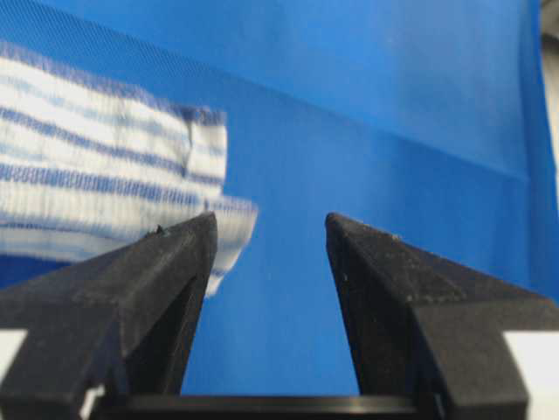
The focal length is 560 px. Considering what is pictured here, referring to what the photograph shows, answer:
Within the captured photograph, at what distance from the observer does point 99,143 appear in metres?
0.218

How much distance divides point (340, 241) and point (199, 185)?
10.3cm

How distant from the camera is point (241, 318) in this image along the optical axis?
9.03 inches

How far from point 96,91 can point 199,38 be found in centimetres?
6.4

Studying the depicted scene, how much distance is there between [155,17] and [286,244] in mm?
121

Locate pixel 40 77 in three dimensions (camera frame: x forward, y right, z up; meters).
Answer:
(0.216, -0.089, 0.050)

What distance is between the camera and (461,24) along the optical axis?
35.5cm

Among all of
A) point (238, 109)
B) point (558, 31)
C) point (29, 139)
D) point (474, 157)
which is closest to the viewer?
point (29, 139)

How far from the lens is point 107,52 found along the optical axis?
0.789ft

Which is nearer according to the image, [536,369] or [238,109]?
[536,369]

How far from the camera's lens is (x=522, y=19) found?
0.388m

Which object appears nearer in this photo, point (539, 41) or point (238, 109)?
point (238, 109)

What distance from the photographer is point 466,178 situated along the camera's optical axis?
31.4 cm

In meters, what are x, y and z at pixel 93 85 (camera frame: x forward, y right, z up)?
(0.224, -0.071, 0.049)

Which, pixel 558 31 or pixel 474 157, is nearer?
pixel 474 157

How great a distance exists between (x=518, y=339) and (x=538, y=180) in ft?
0.982

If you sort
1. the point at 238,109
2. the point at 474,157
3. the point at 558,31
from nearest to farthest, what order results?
the point at 238,109 → the point at 474,157 → the point at 558,31

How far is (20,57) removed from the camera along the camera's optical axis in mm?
215

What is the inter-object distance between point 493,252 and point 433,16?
0.494 ft

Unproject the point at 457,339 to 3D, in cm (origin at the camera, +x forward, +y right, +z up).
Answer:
(7.5, 2.5, -1.8)

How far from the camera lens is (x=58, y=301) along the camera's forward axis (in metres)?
0.082

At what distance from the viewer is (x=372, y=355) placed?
0.118 metres

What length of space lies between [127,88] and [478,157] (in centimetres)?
20.4
